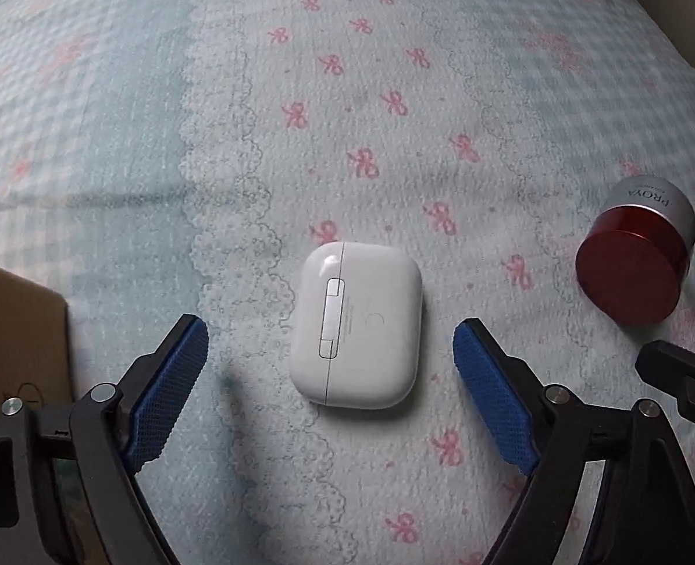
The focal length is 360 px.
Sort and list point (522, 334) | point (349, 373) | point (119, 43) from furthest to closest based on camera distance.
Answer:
point (119, 43)
point (522, 334)
point (349, 373)

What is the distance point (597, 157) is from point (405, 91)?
0.111 metres

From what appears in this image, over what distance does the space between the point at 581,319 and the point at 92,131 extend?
258 mm

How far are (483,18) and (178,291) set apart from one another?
0.234m

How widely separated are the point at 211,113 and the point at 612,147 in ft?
0.709

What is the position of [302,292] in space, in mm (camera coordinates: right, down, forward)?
(-15, 4, 119)

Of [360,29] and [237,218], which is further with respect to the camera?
[360,29]

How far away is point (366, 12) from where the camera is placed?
16.7 centimetres

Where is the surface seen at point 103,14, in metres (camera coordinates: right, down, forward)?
(-0.194, -0.202, 0.172)

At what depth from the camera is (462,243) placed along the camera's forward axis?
13.8 centimetres

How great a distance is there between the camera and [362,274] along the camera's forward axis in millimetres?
118

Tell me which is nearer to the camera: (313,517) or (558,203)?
(313,517)

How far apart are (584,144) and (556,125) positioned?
0.73 inches

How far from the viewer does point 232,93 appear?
0.150m

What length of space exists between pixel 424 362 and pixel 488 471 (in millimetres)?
54

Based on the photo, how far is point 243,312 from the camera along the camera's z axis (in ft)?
0.431

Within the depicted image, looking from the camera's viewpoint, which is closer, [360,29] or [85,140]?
[85,140]

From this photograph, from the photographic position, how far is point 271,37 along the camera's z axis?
0.524 feet

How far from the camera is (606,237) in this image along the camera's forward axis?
111 mm

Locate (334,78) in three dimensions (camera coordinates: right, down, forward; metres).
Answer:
(-0.006, -0.098, 0.153)

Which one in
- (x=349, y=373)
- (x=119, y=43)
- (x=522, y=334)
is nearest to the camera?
(x=349, y=373)

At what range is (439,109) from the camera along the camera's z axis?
5.96 inches

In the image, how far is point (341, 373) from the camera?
11.0cm
